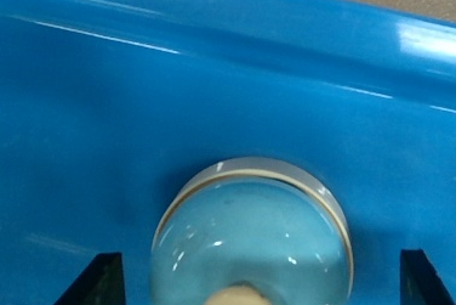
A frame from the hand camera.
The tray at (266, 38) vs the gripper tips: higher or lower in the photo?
Higher.
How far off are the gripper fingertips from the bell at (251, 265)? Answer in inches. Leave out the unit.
1.7
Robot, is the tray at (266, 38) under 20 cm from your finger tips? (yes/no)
Yes.
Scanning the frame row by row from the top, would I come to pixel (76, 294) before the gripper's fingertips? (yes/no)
No.
